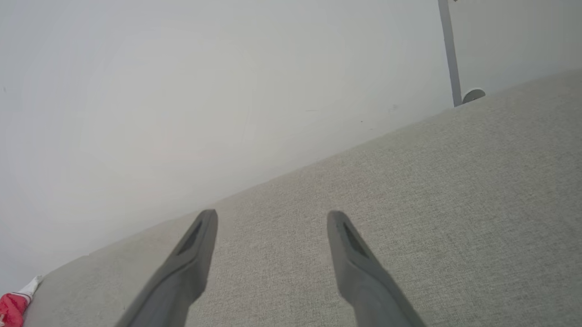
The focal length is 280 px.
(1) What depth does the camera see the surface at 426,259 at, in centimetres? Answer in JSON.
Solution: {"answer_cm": 20.9}
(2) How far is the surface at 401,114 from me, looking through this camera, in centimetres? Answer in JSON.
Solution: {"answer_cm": 53.7}
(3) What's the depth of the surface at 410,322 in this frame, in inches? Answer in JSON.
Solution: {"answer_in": 2.5}
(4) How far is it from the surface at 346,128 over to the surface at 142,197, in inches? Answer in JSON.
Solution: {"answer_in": 18.0}
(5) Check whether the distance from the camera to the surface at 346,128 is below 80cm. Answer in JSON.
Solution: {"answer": true}
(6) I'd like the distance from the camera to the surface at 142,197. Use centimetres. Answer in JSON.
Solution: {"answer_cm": 58.5}
